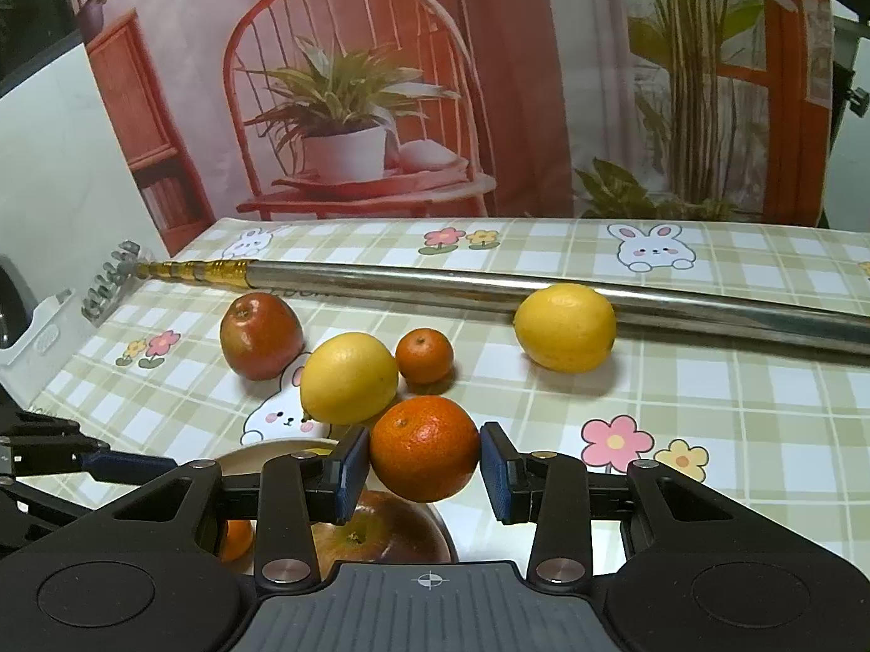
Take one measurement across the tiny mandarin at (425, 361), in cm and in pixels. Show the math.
Real span ≈ 3.6 cm
Edge pixels: (419, 328), (430, 384)
Apparent span = √((430 − 419)² + (384 − 328)²) = 57 px
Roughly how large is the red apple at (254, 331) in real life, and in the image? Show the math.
Real span ≈ 6.3 cm
Edge pixels: (228, 307), (290, 365)
Apparent span = √((290 − 228)² + (365 − 307)²) = 85 px
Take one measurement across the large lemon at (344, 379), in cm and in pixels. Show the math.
Real span ≈ 5.8 cm
Edge pixels: (300, 379), (398, 379)
Apparent span = 398 − 300 = 98 px
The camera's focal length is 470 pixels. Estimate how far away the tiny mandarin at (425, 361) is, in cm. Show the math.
Distance from the camera = focal length × real span ÷ apparent span = 470 × 3.6 ÷ 57 = 29.7 cm
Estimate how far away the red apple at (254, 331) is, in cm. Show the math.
Distance from the camera = focal length × real span ÷ apparent span = 470 × 6.3 ÷ 85 = 34.8 cm
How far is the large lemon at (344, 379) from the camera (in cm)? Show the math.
Distance from the camera = focal length × real span ÷ apparent span = 470 × 5.8 ÷ 98 = 27.8 cm
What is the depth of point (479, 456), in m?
0.134
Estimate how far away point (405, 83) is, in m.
0.582
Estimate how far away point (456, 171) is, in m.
0.653
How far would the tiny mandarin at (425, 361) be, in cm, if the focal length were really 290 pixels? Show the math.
Distance from the camera = focal length × real span ÷ apparent span = 290 × 3.6 ÷ 57 = 18.3 cm
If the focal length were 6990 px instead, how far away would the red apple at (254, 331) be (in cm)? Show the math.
Distance from the camera = focal length × real span ÷ apparent span = 6990 × 6.3 ÷ 85 = 518.1 cm
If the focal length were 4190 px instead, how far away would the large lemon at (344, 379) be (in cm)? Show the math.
Distance from the camera = focal length × real span ÷ apparent span = 4190 × 5.8 ÷ 98 = 248.0 cm
